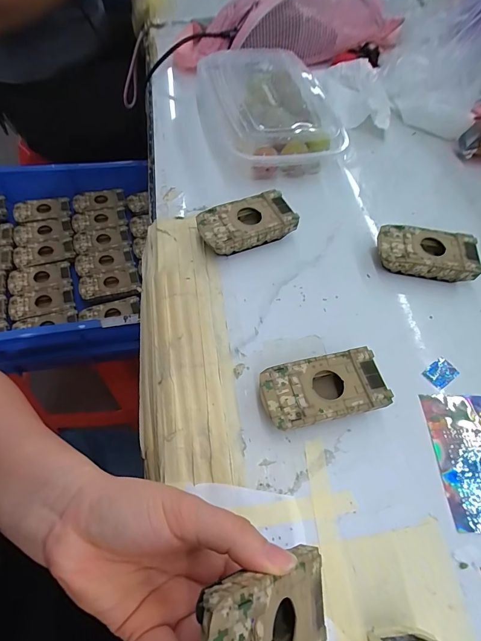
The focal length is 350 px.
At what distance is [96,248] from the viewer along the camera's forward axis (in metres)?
0.613

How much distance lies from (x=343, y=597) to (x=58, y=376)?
0.651m

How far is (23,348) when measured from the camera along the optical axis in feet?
1.580

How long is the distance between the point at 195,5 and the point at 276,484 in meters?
0.856

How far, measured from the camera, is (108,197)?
67.8 centimetres

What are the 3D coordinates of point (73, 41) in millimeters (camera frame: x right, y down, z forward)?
(-306, -501, 675)

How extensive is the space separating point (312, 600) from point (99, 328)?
41.4 cm

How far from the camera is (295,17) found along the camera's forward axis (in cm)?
52.2

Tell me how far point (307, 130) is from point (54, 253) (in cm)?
44.4

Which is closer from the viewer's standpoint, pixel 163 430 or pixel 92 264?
pixel 163 430

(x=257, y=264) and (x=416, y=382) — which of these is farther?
(x=257, y=264)

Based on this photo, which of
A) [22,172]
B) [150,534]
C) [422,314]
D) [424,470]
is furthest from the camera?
[22,172]

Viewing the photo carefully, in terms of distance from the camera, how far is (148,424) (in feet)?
0.862

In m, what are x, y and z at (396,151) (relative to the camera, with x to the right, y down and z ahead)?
(0.216, -0.230, 0.525)

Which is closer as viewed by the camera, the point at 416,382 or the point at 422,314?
the point at 416,382

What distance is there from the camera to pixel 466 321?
35.4cm

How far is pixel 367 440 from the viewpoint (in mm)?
273

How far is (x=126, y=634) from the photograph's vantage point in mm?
152

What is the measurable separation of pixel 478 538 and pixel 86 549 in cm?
26.6

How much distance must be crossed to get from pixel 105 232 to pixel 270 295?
1.386 feet

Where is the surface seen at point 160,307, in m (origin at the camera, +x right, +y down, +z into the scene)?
(-0.073, -0.010, 0.314)

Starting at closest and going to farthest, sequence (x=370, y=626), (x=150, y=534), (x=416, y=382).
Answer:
(x=150, y=534) → (x=370, y=626) → (x=416, y=382)

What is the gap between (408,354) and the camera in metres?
0.321
